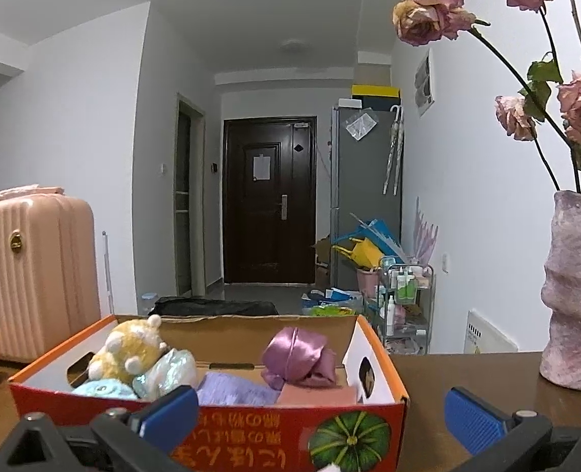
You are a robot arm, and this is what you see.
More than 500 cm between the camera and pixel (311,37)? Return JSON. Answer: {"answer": false}
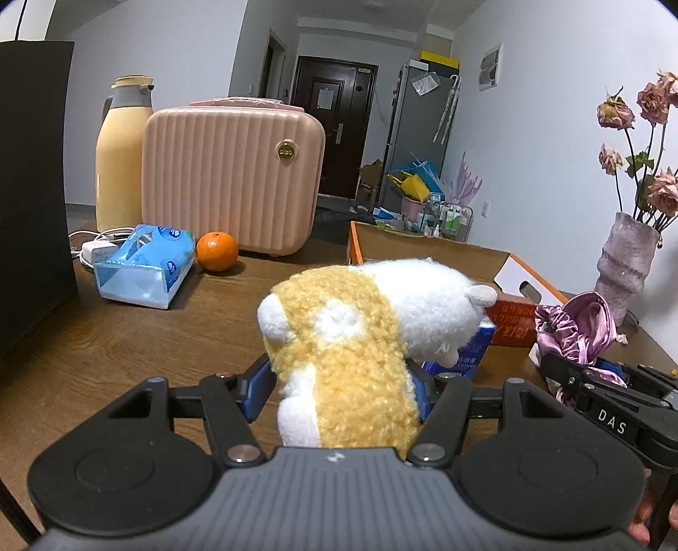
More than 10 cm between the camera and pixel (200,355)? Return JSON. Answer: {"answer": true}
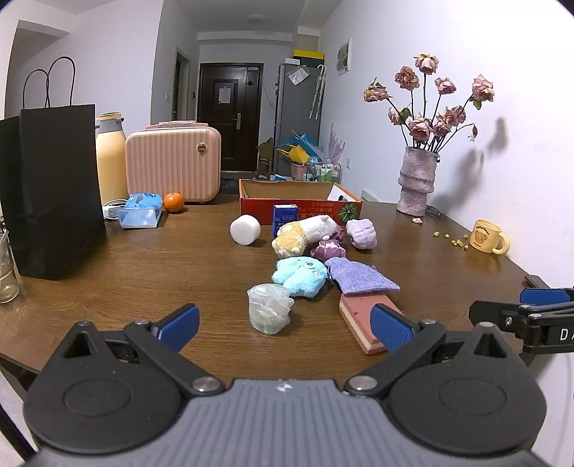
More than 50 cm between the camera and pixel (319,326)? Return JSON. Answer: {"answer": false}
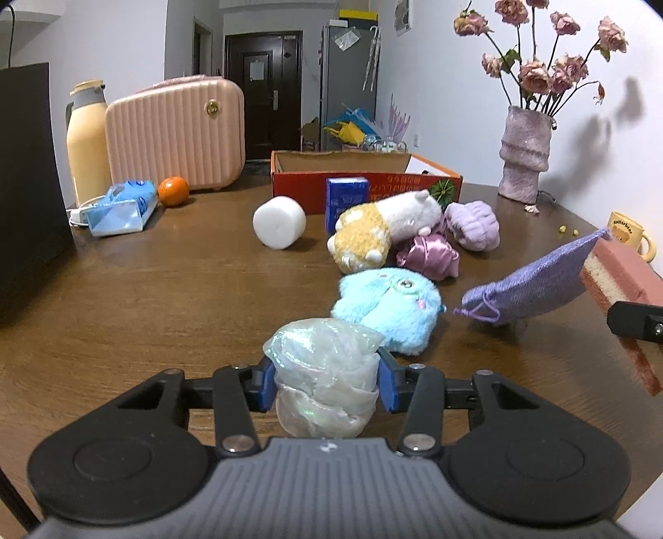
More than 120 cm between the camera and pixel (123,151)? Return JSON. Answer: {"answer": false}
